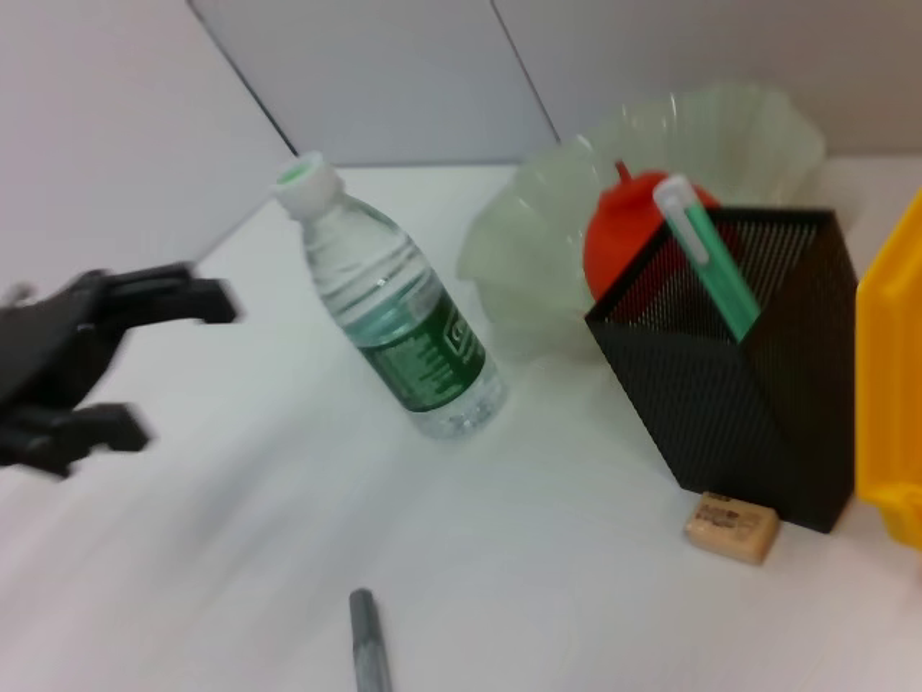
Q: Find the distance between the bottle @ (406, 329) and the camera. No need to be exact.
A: 46 centimeters
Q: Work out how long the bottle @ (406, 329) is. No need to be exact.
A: 18 centimeters
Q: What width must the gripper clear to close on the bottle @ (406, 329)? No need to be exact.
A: 6 centimeters
